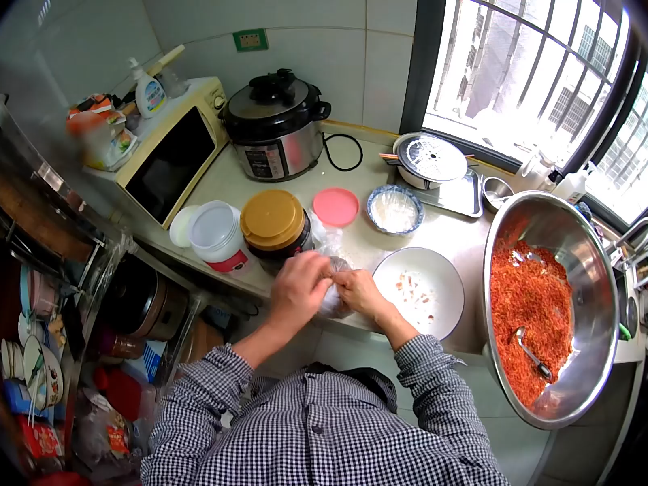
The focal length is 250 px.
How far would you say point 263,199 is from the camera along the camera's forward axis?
1.499 ft

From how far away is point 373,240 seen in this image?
0.632 metres

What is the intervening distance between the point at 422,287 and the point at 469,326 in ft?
0.621

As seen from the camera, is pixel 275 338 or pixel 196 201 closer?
pixel 275 338

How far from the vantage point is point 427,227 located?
2.123ft

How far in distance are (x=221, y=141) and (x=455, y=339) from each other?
899 mm

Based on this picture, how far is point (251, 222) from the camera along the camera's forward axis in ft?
1.445

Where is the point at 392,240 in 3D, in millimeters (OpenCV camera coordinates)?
(177, -5, 631)

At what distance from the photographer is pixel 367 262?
1.942 ft

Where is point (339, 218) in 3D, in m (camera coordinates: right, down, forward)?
(0.040, -0.065, 0.646)

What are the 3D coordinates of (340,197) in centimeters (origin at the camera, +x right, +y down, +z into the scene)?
(4.6, -12.4, 67.9)

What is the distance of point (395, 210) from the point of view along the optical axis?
61.3 centimetres

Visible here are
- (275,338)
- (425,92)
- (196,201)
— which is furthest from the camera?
(196,201)

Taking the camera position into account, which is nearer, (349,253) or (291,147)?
(349,253)

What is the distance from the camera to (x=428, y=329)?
1.654 ft

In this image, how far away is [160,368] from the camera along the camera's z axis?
69.8 centimetres

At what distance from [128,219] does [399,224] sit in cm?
87.7

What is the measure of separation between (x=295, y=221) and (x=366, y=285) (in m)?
0.171

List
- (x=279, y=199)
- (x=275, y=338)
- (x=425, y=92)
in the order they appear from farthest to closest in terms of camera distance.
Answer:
(x=425, y=92) > (x=279, y=199) > (x=275, y=338)

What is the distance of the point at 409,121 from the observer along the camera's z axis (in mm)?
664

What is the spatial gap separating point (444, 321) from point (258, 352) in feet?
1.365

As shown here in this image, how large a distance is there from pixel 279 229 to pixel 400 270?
0.309 metres

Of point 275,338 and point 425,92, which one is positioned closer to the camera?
point 275,338
